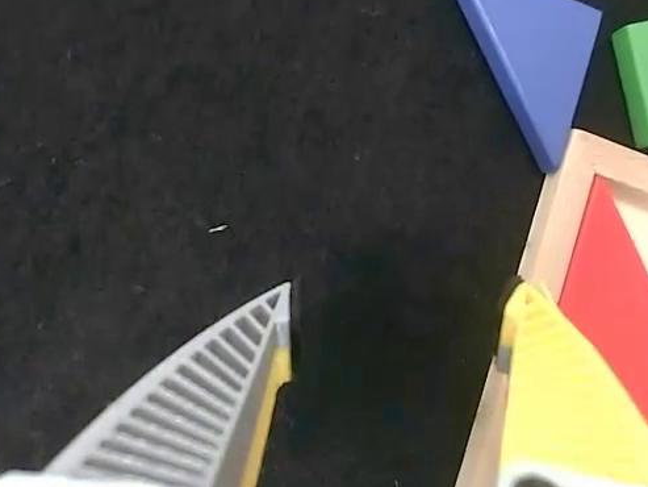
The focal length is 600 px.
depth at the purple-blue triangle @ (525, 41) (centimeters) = 16.1
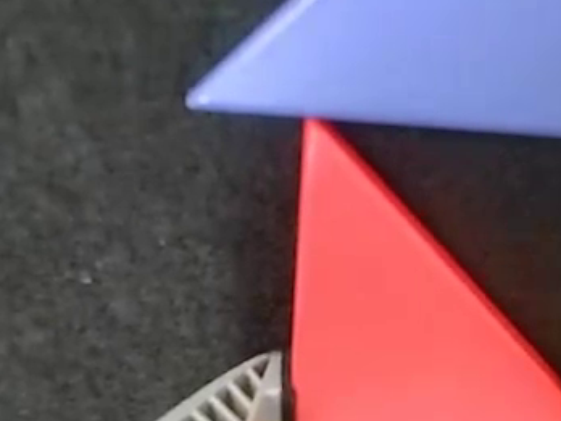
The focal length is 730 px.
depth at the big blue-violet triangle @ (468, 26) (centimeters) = 8.7
